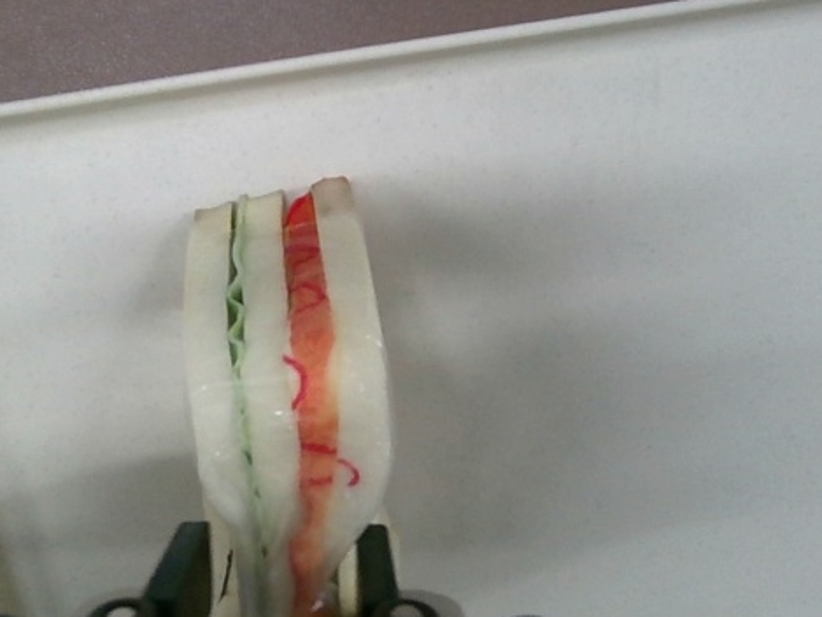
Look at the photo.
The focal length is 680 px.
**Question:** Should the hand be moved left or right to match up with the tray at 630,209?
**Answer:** right

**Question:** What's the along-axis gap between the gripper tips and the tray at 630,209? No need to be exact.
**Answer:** 0.06 m

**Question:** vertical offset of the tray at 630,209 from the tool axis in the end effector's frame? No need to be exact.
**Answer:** 0.08 m up

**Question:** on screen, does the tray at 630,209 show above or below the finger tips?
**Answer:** above

